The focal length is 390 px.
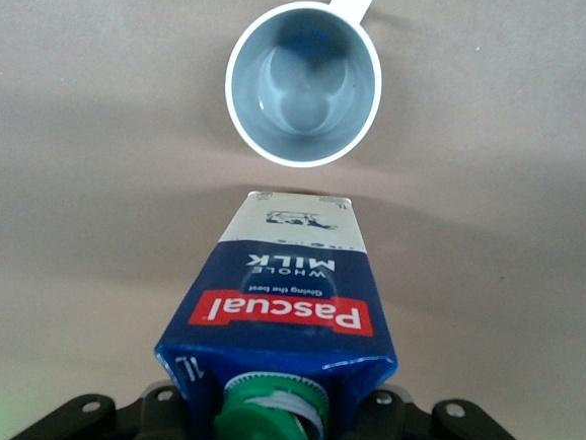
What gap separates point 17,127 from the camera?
319 millimetres

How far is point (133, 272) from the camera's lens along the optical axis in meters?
0.356

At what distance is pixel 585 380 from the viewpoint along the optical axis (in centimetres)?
36.4

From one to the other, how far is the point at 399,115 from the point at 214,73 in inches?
5.61

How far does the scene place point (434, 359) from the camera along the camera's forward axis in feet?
1.198

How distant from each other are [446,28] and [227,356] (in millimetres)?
271

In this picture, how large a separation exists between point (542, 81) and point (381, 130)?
0.399 ft

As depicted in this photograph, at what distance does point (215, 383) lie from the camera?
117mm

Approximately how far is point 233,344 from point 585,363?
1.298ft

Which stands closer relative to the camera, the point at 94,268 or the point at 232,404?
the point at 232,404

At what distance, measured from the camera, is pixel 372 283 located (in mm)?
152

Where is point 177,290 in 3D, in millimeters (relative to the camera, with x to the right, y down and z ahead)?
(-104, 64, 360)

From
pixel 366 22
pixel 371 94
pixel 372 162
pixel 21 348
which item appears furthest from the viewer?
pixel 21 348

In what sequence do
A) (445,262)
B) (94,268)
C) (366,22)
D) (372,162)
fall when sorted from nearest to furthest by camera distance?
1. (366,22)
2. (372,162)
3. (445,262)
4. (94,268)

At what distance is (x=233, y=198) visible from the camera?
32.8cm

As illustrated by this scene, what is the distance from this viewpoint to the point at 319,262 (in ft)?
0.550

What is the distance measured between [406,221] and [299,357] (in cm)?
23.5

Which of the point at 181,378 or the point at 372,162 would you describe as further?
the point at 372,162

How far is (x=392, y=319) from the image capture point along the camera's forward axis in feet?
1.161

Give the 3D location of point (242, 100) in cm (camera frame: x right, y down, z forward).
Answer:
(-3.0, -7.2, 24.0)

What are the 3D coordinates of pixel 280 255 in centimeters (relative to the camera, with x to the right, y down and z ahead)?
(-0.5, 1.6, 17.2)

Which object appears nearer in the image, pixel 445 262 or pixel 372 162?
pixel 372 162

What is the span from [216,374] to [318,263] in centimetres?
6.7
